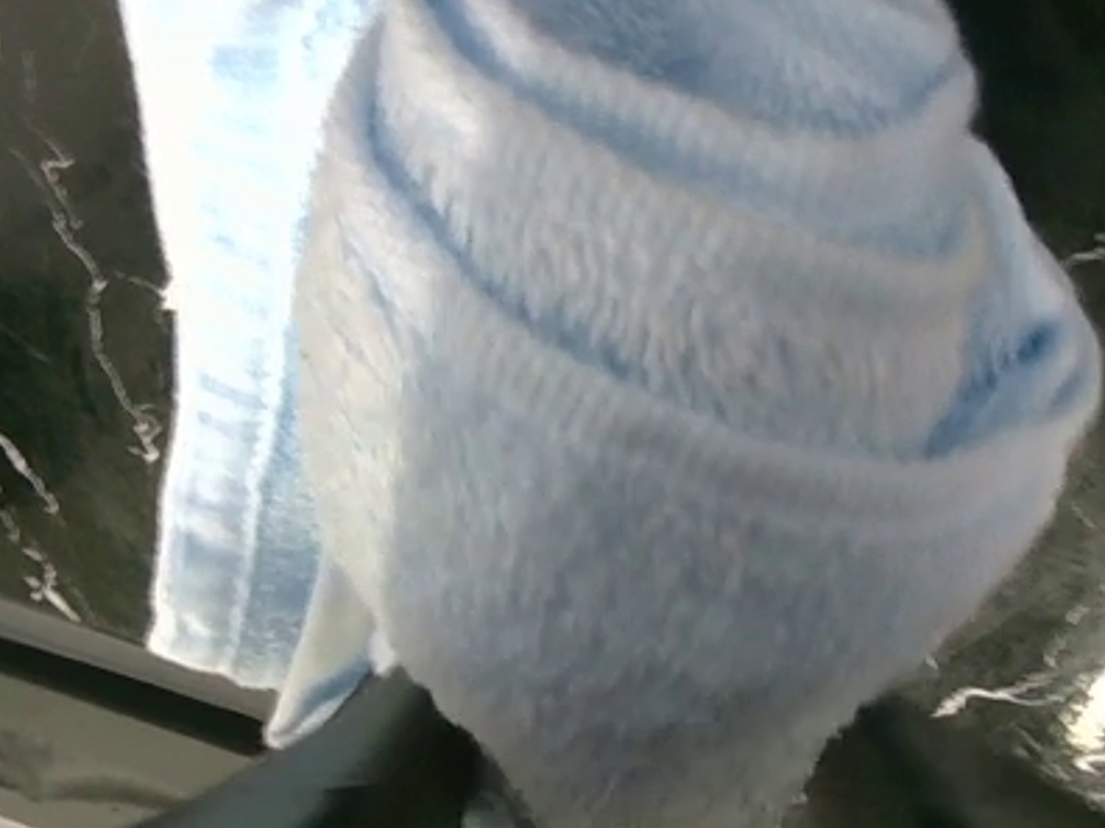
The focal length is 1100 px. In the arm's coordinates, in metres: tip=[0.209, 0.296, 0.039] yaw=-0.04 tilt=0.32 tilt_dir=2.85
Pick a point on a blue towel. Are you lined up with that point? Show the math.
Blue towel: at (687, 388)
Going straight down, the gripper lands at: (698, 496)
Offset right in the picture ≈ 0.011 m
Offset up in the picture ≈ 0.064 m
Picture right, in the arm's axes = (cos(yaw), sin(yaw)) = (cos(-0.04), sin(-0.04)) = (0.999, -0.040)
Picture up, in the arm's axes = (-sin(yaw), cos(yaw)) = (0.040, 0.999)
Move = offset right * picture right + offset up * picture up = 0.011 * (0.999, -0.040) + 0.064 * (0.040, 0.999) = (0.014, 0.063) m
New position = tip + move = (0.209, 0.296) + (0.014, 0.063) = (0.223, 0.359) m
Length of the move = sqrt(0.014^2 + 0.063^2) = 0.065 m
Lined up (within 0.02 m)? 0.065 >= 0.02, so no
